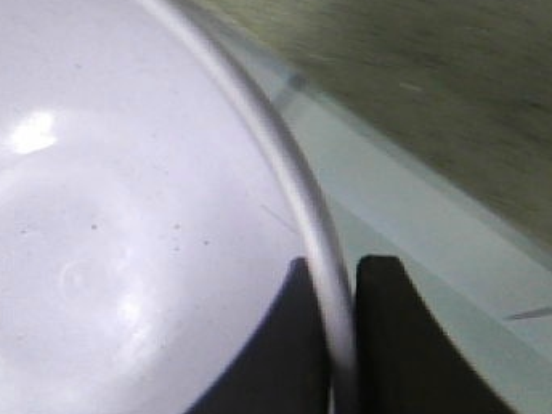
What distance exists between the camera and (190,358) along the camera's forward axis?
158 millimetres

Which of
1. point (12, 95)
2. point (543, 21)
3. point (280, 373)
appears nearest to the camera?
point (280, 373)

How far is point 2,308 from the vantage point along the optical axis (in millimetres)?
172

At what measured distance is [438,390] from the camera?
0.08m

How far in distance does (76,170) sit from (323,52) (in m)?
0.19

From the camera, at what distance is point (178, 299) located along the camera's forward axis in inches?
6.30

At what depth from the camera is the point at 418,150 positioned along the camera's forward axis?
32.4cm

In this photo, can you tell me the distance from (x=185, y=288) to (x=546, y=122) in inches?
8.13

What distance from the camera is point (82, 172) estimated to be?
163 millimetres

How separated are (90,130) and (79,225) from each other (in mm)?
20

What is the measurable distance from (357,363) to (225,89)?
0.04m

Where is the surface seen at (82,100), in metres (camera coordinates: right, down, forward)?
(-0.037, -0.021, 0.155)

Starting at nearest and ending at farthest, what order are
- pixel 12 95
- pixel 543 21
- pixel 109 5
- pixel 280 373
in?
pixel 280 373, pixel 109 5, pixel 12 95, pixel 543 21

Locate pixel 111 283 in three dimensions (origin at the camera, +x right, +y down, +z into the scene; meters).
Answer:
(-0.032, 0.015, 0.165)

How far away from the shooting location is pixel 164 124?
15.0 cm

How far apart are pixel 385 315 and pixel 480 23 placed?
0.26 meters

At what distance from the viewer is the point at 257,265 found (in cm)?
14.8

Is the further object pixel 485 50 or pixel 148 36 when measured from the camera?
pixel 485 50

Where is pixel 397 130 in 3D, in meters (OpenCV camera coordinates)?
(0.050, -0.031, 0.327)

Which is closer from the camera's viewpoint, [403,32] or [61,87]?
[61,87]

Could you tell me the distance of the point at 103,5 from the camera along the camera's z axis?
0.456 feet

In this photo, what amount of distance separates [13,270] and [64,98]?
0.125ft

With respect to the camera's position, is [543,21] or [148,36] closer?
[148,36]
